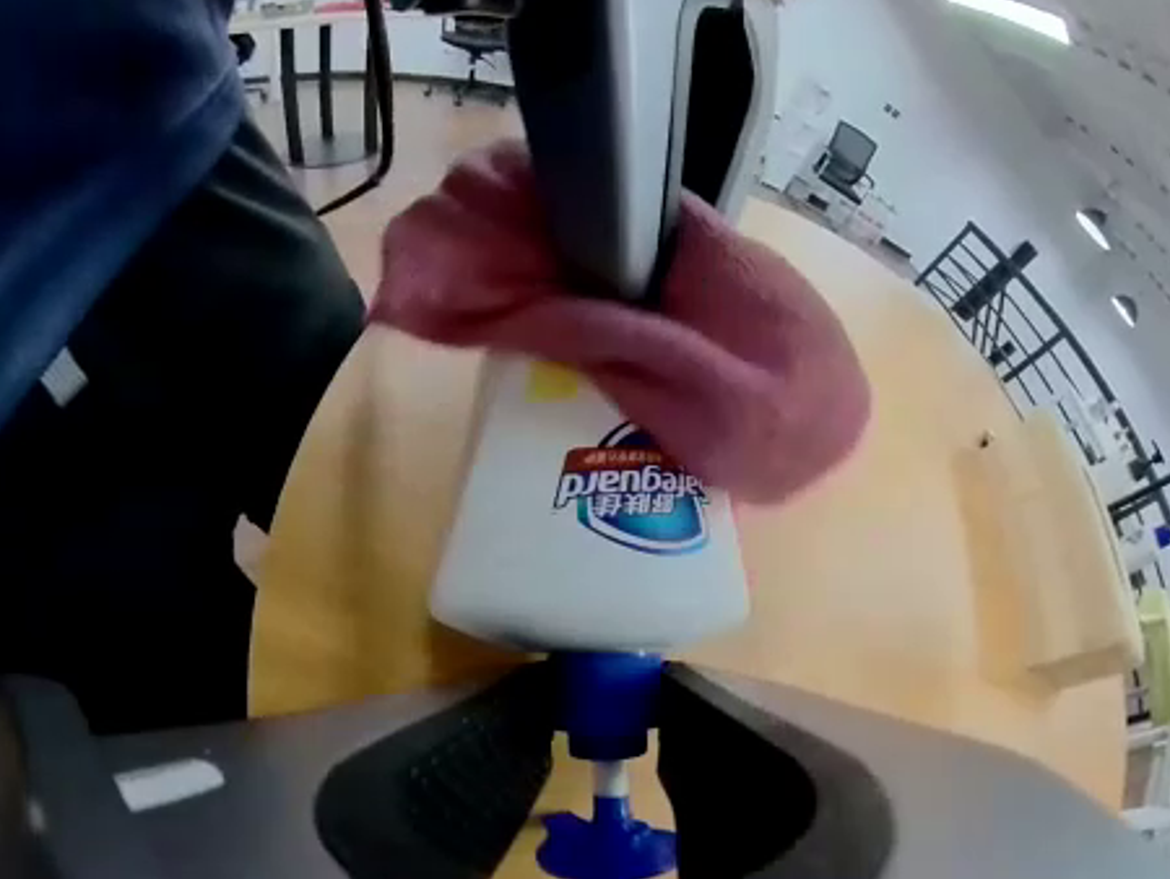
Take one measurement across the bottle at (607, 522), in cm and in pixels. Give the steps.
Real size ≈ 5.7 cm
Opposite edges: (578, 647), (631, 425)
Size in the image = √((631 − 578)² + (647 − 425)²) = 228 px
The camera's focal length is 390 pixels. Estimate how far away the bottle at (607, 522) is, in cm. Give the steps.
Depth = focal length × real size / size in the image = 390 × 5.7 / 228 = 9.8 cm
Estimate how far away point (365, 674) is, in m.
0.105
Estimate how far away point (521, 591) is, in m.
0.092
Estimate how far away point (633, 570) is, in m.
0.091
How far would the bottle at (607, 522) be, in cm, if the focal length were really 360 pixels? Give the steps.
Depth = focal length × real size / size in the image = 360 × 5.7 / 228 = 9.0 cm
